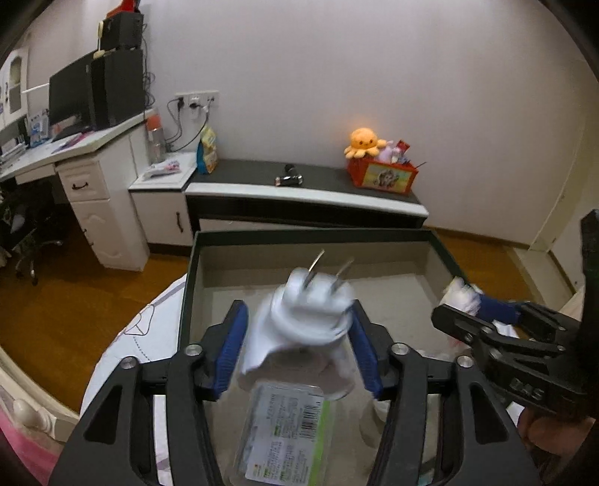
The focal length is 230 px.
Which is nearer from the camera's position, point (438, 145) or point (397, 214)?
point (397, 214)

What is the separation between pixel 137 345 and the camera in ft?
0.54

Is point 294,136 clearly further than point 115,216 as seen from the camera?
Yes

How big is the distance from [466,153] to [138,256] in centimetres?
207.7

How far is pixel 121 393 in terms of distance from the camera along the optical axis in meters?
0.05

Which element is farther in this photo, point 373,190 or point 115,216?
point 373,190

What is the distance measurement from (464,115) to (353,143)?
2.702ft

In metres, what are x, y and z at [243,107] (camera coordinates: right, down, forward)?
(-0.256, -0.694, 0.993)

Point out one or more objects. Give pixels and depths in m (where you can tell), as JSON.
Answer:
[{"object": "white two-pin plug adapter", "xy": [311, 310], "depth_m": 0.101}, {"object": "open box", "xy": [307, 235], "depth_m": 0.229}, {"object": "desk", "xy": [86, 150]}, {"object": "low cabinet", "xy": [307, 194], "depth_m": 0.972}, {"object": "labelled plastic packet", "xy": [285, 430], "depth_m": 0.113}]

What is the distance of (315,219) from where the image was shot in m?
1.03

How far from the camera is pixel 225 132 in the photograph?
3.528ft

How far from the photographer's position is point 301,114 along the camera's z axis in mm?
1037

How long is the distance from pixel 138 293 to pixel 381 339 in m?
1.20

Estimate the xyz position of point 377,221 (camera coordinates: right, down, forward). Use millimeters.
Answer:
(399, -117, 1053)

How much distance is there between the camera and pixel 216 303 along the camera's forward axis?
0.21 m

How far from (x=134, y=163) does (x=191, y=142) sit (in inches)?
13.54

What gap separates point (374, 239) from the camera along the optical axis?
248 mm

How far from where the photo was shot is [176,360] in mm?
64
